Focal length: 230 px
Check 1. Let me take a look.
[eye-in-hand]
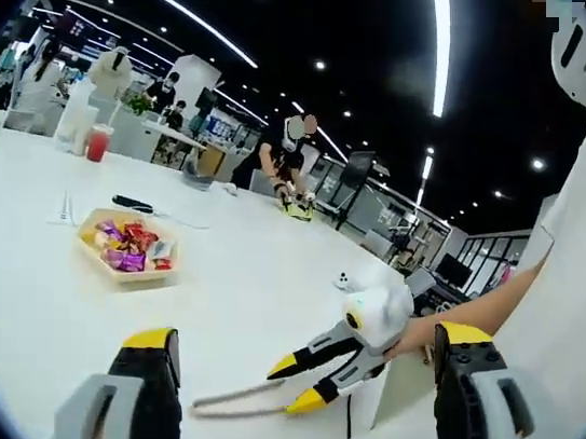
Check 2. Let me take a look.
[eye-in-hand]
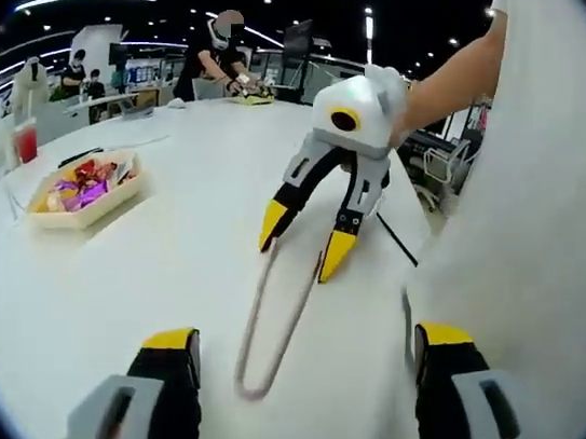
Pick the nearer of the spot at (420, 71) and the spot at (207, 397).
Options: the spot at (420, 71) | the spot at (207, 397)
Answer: the spot at (207, 397)
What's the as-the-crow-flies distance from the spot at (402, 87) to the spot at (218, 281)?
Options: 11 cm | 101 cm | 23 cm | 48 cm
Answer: 23 cm
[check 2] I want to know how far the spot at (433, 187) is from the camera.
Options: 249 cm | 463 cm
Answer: 249 cm
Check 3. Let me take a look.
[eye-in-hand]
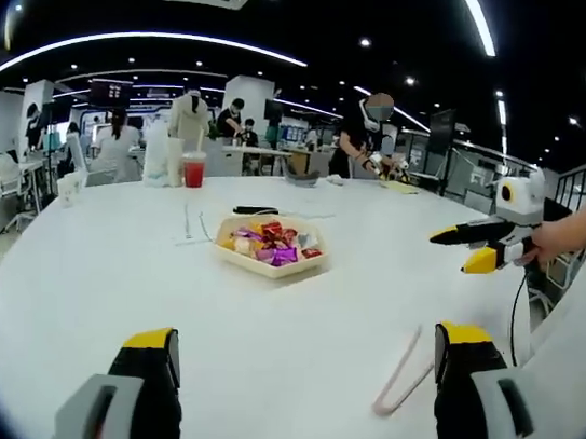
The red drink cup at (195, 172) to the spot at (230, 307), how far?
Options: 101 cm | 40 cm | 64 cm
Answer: 64 cm
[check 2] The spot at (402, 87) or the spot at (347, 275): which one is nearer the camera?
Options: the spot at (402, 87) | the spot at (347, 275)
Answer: the spot at (402, 87)
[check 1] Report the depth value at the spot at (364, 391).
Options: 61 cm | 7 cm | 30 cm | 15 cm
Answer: 30 cm
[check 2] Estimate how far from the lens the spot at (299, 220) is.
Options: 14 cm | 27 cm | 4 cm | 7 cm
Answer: 27 cm
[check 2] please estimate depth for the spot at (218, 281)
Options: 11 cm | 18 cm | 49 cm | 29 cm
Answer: 18 cm
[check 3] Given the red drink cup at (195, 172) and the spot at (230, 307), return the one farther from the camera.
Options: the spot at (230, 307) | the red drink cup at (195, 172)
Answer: the red drink cup at (195, 172)
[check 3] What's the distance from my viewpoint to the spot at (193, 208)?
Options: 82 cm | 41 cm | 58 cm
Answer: 58 cm
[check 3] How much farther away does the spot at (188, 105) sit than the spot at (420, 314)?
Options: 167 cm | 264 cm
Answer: 167 cm
